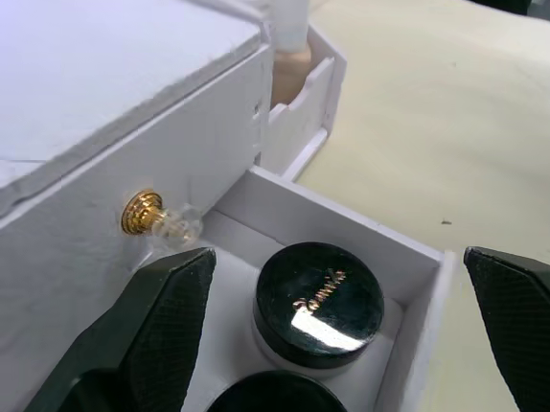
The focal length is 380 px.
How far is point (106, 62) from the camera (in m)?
0.112
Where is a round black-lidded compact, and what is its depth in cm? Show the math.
Pixel: (318, 308)
Opposite edges: (256, 297), (382, 315)
Size in the image = sqrt((382 - 256)**2 + (315 - 297)**2) = 127 px
Actual size ~ 5.1 cm
Distance = focal length * actual size / size in the image = 380 * 5.1 / 127 = 15.3 cm
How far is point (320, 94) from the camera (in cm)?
25.1
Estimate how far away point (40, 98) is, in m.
0.097
